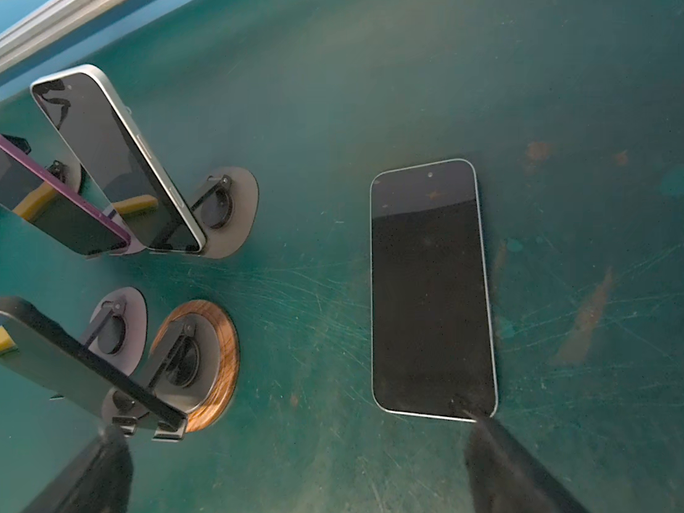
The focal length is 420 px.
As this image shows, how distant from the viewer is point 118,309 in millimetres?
379

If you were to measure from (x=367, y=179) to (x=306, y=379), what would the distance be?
0.142 meters

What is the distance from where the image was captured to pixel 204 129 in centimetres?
40.4

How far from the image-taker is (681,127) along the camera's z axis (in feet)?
0.803

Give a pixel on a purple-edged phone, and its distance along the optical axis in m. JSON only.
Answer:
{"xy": [28, 194], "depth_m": 0.300}

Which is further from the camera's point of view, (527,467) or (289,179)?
(289,179)

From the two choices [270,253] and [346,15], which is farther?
[346,15]

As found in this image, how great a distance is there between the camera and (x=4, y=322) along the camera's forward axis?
0.185 meters

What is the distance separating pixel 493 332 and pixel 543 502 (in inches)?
7.36

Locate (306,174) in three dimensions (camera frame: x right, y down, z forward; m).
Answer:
(-0.031, -0.065, 0.337)

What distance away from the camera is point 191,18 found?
1.538ft

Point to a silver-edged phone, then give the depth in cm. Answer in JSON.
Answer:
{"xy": [111, 168], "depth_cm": 27.1}

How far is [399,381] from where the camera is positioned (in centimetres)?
26.7

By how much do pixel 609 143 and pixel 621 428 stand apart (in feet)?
0.467

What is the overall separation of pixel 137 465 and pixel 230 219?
20.1cm

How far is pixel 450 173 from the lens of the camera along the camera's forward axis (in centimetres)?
28.4

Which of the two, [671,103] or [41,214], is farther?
[41,214]

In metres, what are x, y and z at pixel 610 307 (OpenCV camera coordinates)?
(0.136, 0.023, 0.239)

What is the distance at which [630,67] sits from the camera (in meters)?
0.262
